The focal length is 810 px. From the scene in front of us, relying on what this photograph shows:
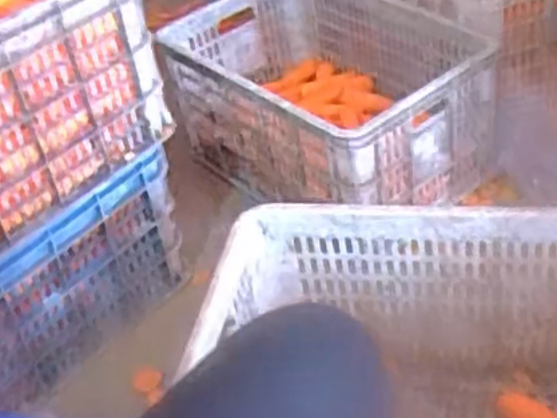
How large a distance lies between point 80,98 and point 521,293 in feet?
2.00

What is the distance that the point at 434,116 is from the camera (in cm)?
123.3

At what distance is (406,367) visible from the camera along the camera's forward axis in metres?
1.13

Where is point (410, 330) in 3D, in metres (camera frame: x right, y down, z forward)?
(0.180, 0.162, 1.095)

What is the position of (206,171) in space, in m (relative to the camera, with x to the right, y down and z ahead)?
(-0.131, -0.073, 1.527)

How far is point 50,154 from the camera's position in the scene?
3.421 ft

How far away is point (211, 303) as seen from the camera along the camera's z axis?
2.934 feet

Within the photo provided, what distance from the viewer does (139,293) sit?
49.94 inches

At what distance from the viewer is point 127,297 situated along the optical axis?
49.25 inches

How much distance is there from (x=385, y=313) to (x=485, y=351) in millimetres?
148

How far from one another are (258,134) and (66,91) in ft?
1.25

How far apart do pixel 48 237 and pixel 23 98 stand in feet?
0.64

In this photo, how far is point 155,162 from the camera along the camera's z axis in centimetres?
118.5

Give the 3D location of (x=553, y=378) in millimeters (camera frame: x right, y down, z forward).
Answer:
(368, 224, 1074)

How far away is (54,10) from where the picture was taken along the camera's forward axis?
962 mm

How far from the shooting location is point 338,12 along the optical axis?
1.53 meters
